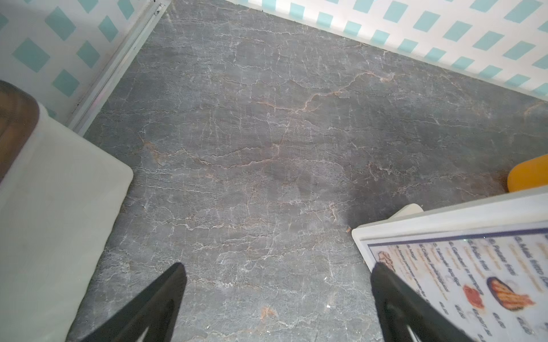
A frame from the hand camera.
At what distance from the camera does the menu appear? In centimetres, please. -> 13.3
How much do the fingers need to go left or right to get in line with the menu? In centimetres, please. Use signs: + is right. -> 14.1
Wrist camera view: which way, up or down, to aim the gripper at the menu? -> down
